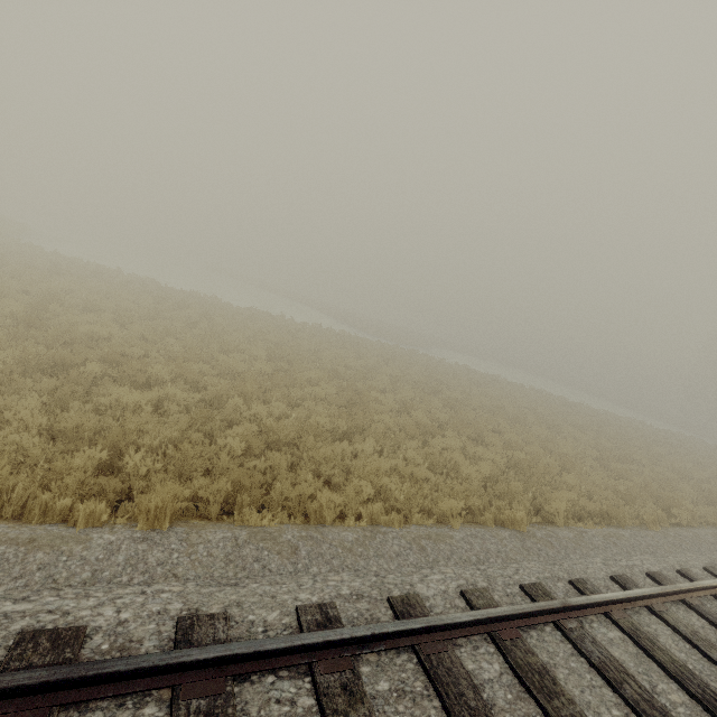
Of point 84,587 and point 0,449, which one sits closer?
point 84,587

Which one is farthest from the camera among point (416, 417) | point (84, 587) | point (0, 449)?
point (416, 417)

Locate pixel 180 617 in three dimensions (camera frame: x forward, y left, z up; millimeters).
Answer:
(3113, 1542, -2252)

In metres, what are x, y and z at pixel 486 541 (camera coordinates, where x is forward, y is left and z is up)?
(6.11, -2.19, -3.12)

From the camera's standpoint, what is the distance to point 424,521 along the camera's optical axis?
696 centimetres

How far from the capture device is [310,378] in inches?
569

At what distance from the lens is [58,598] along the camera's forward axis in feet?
10.1

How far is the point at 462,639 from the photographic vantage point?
386cm

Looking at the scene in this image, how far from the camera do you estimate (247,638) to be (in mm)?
3178

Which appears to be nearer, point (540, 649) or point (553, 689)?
point (553, 689)

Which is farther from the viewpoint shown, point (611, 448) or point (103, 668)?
point (611, 448)

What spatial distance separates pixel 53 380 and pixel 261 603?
6.75 m

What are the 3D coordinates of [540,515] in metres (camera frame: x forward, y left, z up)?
(8.77, -4.46, -3.85)

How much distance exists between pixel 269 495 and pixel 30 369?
6.00 metres

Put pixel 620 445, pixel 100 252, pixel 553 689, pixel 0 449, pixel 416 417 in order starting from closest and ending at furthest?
pixel 553 689 < pixel 0 449 < pixel 416 417 < pixel 620 445 < pixel 100 252

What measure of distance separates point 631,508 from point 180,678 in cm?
1203

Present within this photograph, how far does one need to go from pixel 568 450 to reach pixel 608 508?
508 cm

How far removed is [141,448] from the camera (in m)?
6.04

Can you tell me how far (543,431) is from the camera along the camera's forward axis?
16.1m

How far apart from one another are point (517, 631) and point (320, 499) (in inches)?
122

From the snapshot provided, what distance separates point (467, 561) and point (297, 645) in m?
3.30

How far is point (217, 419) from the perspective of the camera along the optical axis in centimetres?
760
